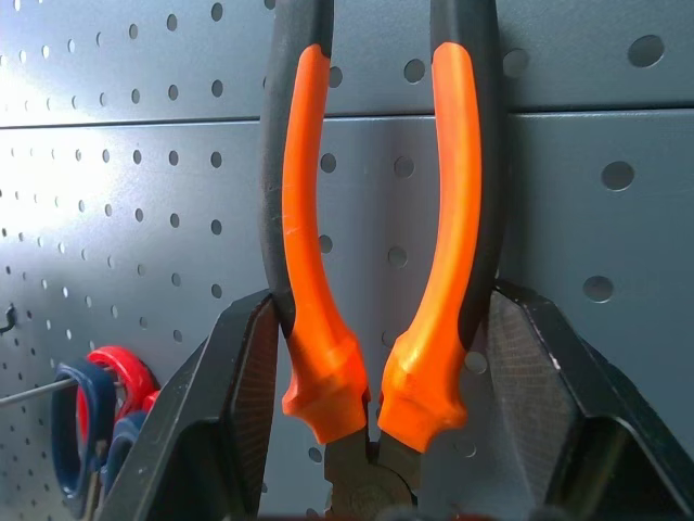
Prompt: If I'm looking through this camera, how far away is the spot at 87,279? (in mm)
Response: 218

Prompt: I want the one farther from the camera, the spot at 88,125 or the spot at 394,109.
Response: spot at 88,125

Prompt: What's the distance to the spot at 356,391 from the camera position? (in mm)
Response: 89

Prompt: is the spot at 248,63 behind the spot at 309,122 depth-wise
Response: yes

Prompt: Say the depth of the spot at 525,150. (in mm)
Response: 100

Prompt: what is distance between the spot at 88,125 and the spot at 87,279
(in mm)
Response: 77

